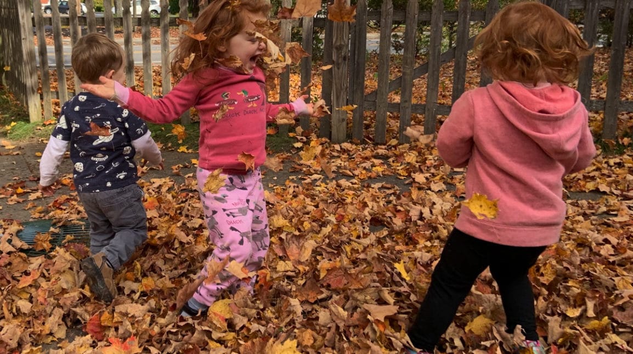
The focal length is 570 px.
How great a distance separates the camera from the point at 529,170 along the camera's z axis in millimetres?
2033

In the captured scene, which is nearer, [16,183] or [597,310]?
[597,310]

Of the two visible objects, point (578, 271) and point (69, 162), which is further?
point (69, 162)

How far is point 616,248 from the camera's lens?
3.40m

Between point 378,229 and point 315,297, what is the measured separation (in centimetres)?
114

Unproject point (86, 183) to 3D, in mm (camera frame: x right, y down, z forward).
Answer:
(-1188, 34, 2945)

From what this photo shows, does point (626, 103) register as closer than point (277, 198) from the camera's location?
No

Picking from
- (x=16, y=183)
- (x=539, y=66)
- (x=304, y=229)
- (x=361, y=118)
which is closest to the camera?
(x=539, y=66)

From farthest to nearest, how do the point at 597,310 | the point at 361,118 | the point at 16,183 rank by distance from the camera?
the point at 361,118 > the point at 16,183 > the point at 597,310

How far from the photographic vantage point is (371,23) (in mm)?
15906

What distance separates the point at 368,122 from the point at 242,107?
171 inches

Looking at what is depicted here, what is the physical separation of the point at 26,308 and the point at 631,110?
5634 millimetres

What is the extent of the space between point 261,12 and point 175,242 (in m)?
1.69

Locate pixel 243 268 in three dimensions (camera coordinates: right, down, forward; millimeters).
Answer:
(-344, 431, 2684)

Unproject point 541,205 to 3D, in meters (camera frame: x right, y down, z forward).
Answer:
(0.81, 0.10, 2.05)

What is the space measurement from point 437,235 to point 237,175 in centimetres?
157

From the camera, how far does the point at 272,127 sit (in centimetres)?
647

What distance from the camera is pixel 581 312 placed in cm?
269

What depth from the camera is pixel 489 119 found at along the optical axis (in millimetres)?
2002

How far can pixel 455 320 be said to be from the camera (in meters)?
2.71

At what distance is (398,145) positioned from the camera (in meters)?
6.20

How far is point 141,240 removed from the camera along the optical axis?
3.16m

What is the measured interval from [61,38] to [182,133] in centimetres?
307
